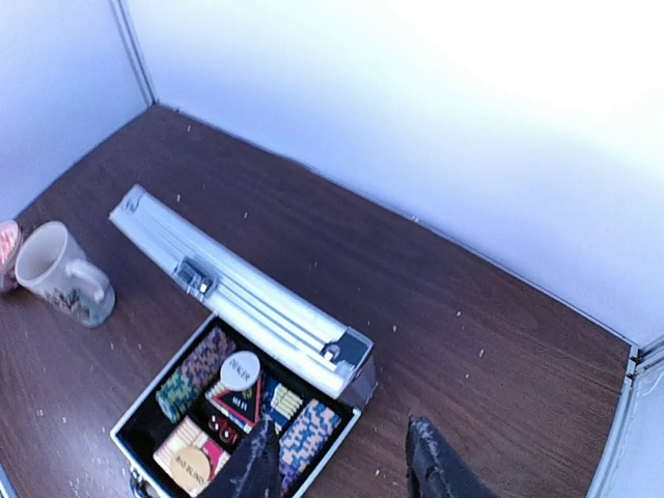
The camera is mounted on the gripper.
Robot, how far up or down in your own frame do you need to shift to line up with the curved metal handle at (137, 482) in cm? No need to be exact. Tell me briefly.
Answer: Just 27 cm down.
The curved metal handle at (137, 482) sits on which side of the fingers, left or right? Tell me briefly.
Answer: Left, no doubt.
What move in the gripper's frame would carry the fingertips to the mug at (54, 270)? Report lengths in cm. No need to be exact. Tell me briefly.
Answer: Shift 33 cm left, 6 cm down and 21 cm forward.
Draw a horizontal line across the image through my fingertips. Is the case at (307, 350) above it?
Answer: Yes.
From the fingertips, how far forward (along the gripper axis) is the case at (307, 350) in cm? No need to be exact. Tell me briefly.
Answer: Looks like 7 cm.
